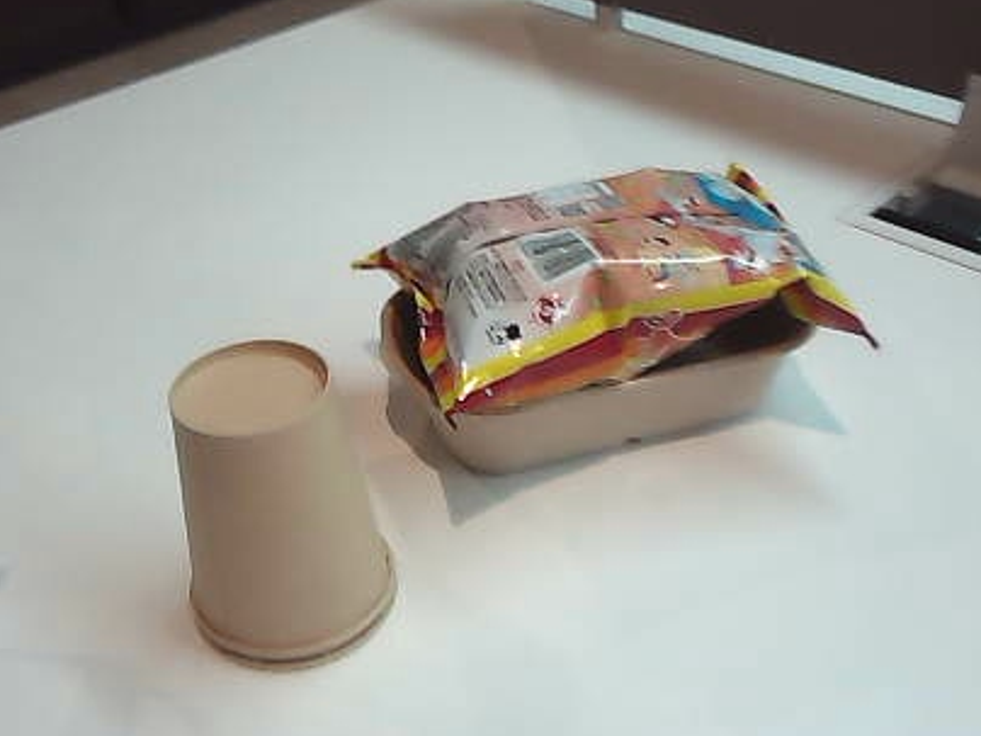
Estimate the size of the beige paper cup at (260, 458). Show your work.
True size ≈ 11.4 cm
Endpoints: (232, 345), (311, 661)
Size in the image = √((311 - 232)² + (661 - 345)²) = 326 px
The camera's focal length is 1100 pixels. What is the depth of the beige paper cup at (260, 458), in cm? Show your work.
Distance = focal length · true size / size in the image = 1100 · 11.4 / 326 = 38.5 cm
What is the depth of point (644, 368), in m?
0.437
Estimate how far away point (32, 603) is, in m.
0.424
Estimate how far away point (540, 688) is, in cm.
38.2
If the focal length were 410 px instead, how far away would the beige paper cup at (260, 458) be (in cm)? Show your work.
Distance = focal length · true size / size in the image = 410 · 11.4 / 326 = 14.3 cm
